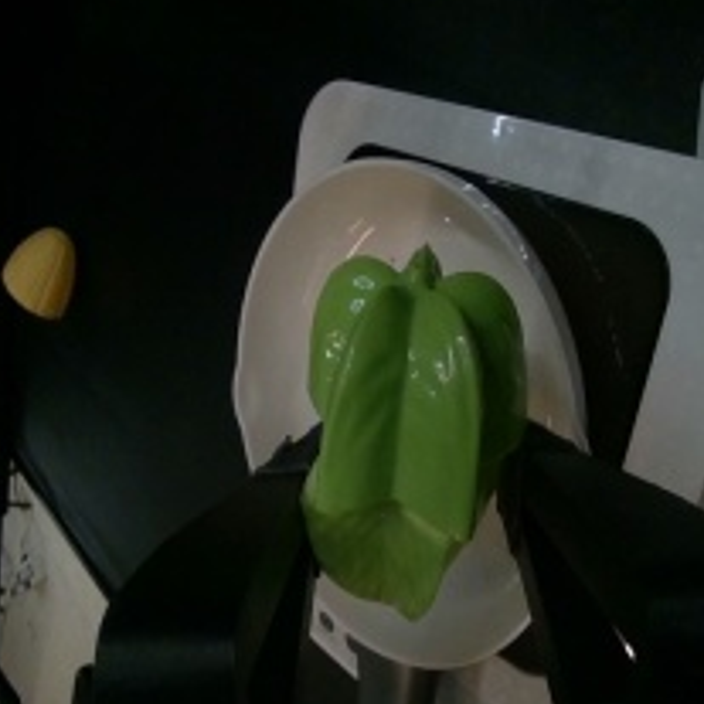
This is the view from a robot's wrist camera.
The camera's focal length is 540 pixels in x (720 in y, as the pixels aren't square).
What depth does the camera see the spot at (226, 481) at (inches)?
10.9 in

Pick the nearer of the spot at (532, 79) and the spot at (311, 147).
The spot at (532, 79)

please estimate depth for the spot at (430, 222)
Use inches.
5.9 in

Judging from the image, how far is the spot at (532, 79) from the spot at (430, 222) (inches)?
2.2 in

